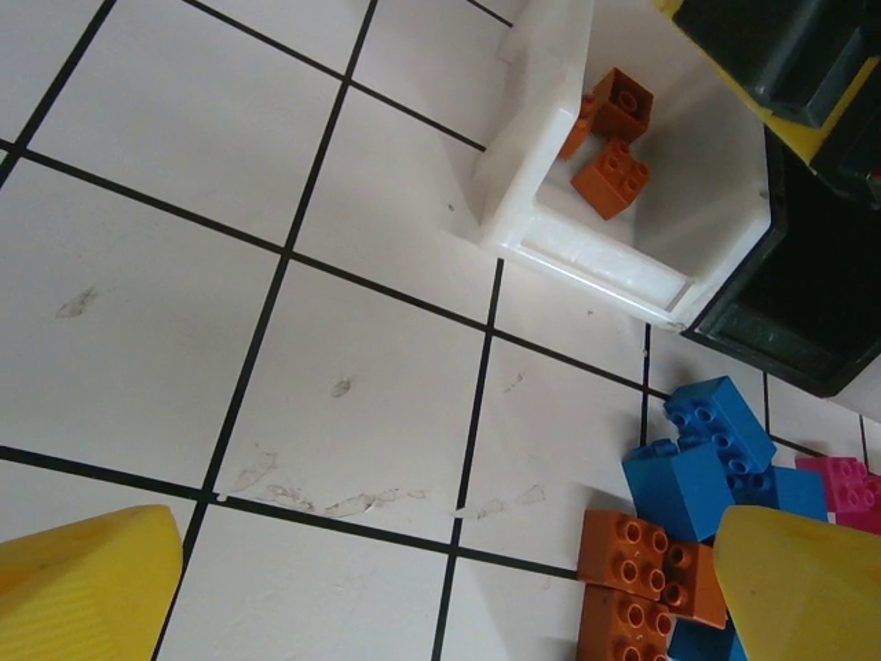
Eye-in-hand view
1. If a marble started at the orange brick located at (625, 627) and rolled straight toward the left edge of the photo, would it cross the photo's centre line?
yes
2. For the orange brick located at (625, 627) to come late in a sideways sweep across the picture, which side should the sweep start on, right or left?
left
